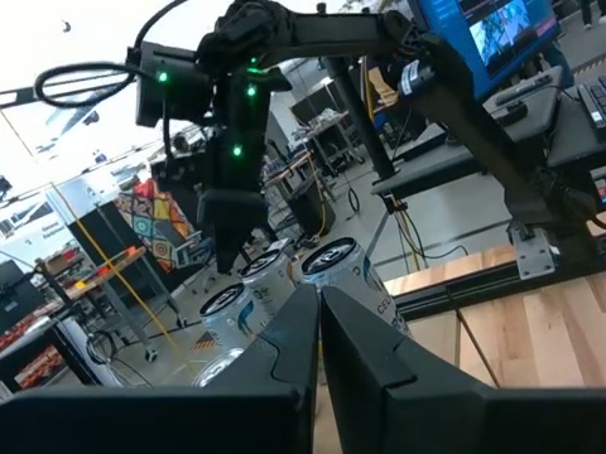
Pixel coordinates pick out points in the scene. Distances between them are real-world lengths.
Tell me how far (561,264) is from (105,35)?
13.048 feet

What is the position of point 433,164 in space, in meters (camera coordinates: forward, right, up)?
(1.069, 0.334, 0.160)

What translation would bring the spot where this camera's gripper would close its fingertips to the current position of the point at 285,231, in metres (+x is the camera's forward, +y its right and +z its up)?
(4.782, -0.216, -0.034)

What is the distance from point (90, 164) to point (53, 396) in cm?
523.5

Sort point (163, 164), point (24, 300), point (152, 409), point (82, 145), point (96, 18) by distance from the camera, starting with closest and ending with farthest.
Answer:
point (152, 409), point (163, 164), point (24, 300), point (96, 18), point (82, 145)

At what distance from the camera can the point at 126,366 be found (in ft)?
11.99

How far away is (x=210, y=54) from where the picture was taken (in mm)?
375

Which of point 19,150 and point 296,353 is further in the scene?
point 19,150

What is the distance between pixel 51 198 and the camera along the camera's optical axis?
4.28 metres

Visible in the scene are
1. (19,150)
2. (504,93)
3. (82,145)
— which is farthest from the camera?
(82,145)

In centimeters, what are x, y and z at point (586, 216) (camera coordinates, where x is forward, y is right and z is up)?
(61.1, 41.1, 1.5)

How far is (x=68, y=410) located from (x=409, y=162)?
124.3 centimetres

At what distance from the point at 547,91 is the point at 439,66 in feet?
2.73

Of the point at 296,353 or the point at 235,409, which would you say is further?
the point at 296,353

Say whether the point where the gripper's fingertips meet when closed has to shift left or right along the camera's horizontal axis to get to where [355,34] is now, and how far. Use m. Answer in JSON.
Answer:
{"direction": "right", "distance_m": 0.053}

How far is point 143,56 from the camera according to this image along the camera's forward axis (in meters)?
0.36

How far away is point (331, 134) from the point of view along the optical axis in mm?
5573

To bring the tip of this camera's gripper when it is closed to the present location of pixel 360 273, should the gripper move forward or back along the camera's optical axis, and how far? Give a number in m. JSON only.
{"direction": "forward", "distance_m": 0.209}

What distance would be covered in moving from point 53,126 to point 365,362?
17.317ft

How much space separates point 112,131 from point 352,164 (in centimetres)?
311.4

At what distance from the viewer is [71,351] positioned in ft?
9.69

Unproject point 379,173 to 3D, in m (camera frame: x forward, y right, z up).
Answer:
(1.203, 0.219, 0.155)

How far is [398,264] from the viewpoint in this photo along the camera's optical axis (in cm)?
303.5

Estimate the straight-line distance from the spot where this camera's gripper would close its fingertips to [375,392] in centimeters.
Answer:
4.8

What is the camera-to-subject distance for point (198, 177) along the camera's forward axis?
1.322ft

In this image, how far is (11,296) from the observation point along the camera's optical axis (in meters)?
2.73

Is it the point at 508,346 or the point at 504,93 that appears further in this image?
the point at 504,93
